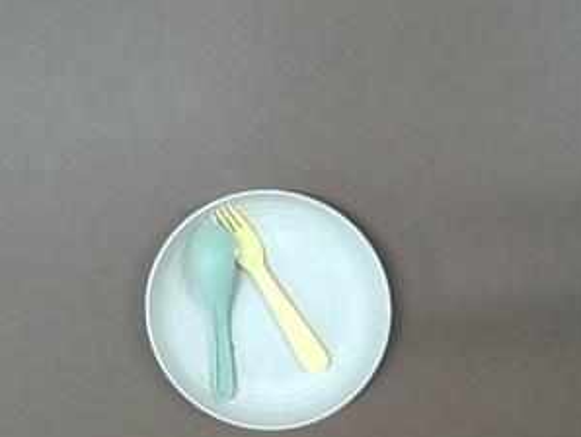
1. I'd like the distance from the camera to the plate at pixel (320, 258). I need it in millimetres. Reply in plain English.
From where the picture was taken, the plate at pixel (320, 258) is about 625mm away.
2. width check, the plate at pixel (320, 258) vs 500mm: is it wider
no
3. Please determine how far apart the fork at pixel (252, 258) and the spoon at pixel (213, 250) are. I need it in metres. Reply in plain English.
The direct distance between the fork at pixel (252, 258) and the spoon at pixel (213, 250) works out to 0.034m.
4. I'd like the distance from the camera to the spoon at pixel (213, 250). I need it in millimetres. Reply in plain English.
The camera is separated from the spoon at pixel (213, 250) by 605mm.
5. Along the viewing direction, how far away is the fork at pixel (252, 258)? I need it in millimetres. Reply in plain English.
In this image, the depth of the fork at pixel (252, 258) is roughly 620mm.
